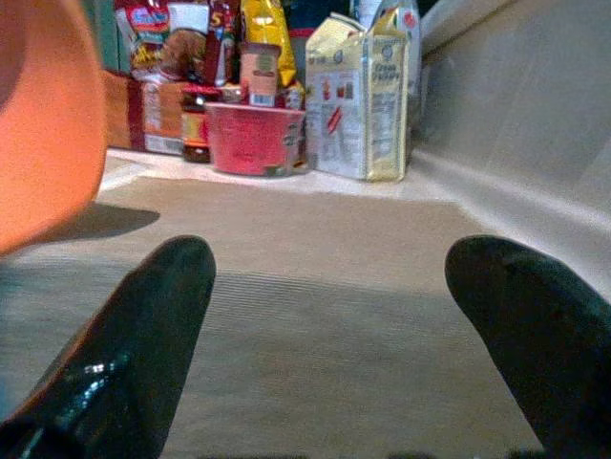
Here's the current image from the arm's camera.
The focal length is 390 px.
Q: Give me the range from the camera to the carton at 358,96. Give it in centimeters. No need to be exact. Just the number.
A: 47
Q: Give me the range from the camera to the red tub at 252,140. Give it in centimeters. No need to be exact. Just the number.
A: 45
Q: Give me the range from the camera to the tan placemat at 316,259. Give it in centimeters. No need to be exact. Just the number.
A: 21
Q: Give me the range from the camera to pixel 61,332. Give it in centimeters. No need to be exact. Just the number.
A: 20
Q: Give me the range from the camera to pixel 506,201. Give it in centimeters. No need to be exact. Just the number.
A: 32
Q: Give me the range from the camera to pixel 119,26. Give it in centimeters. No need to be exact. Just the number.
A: 59
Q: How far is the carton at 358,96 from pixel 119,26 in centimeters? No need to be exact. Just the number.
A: 40
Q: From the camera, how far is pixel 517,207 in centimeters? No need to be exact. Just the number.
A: 30
